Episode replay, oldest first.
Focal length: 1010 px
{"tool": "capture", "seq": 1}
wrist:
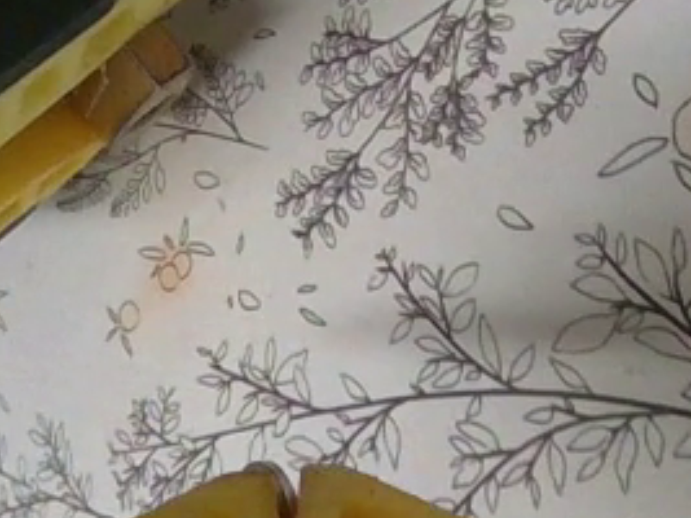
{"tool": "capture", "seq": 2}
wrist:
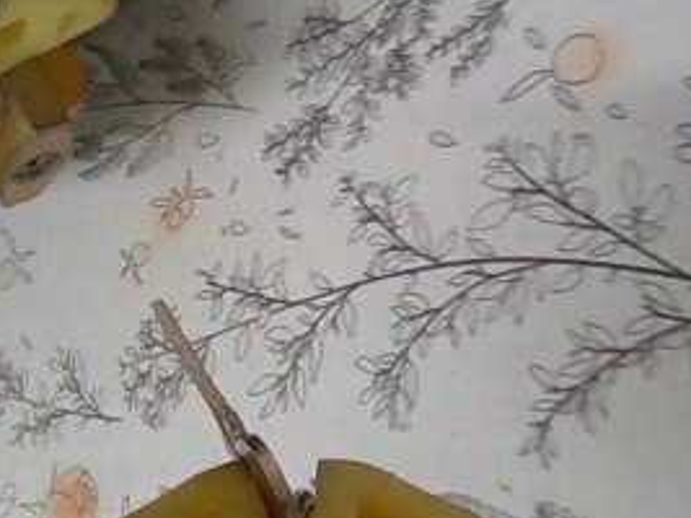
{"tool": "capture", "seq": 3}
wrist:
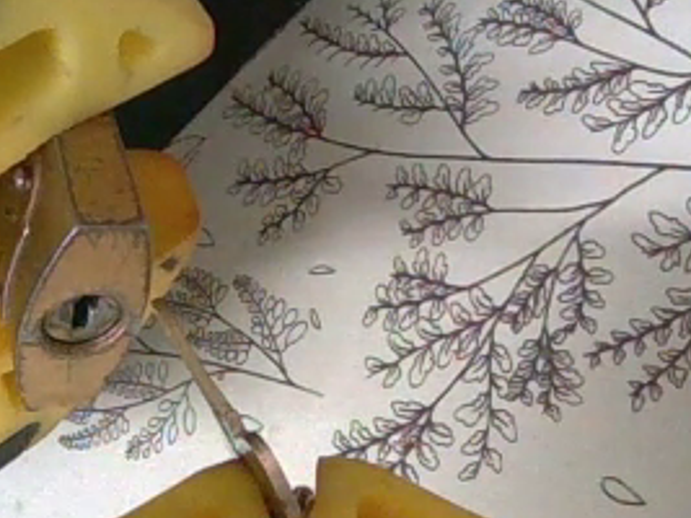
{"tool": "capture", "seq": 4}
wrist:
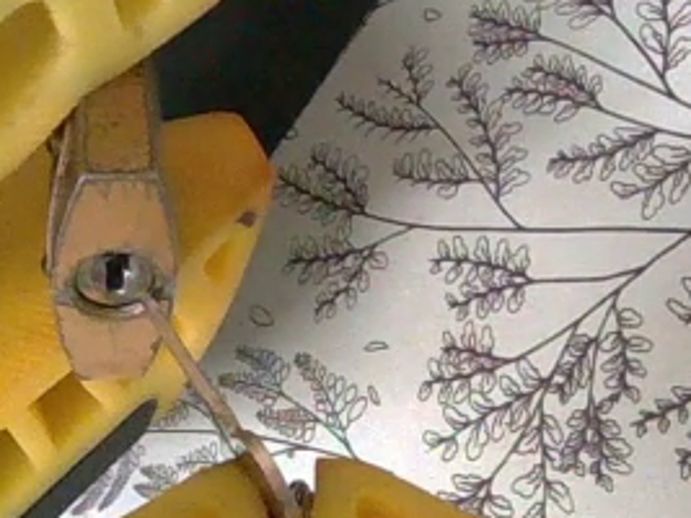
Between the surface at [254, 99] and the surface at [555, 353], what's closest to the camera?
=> The surface at [555, 353].
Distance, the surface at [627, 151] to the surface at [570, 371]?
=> 3.3 cm.
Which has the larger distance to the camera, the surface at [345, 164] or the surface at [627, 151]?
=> The surface at [345, 164].
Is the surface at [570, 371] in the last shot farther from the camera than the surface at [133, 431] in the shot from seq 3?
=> No.
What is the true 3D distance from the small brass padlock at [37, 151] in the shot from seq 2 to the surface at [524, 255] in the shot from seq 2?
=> 8.3 cm.
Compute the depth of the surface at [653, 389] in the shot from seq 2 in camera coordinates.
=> 15.1 cm.
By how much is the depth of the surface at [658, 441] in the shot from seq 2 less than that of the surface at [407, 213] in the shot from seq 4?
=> 2.6 cm.
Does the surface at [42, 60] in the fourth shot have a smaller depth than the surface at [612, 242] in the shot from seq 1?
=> Yes.
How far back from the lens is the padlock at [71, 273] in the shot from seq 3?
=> 9.3 cm.
